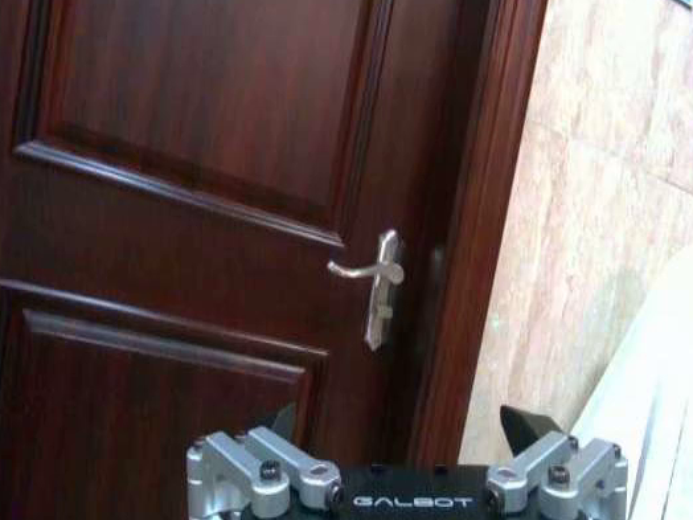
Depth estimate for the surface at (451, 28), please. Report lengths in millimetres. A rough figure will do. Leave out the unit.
685
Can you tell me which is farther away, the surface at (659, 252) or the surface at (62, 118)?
surface at (659, 252)
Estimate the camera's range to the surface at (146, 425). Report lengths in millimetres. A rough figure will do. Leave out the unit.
632
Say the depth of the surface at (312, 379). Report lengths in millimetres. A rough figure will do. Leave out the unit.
675
